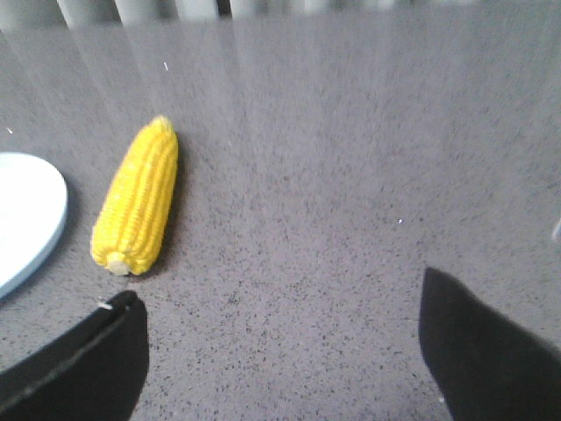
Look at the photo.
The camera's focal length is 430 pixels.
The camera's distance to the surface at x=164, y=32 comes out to 633 millimetres.
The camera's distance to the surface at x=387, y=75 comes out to 512 millimetres.
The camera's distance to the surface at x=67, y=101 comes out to 523 millimetres.
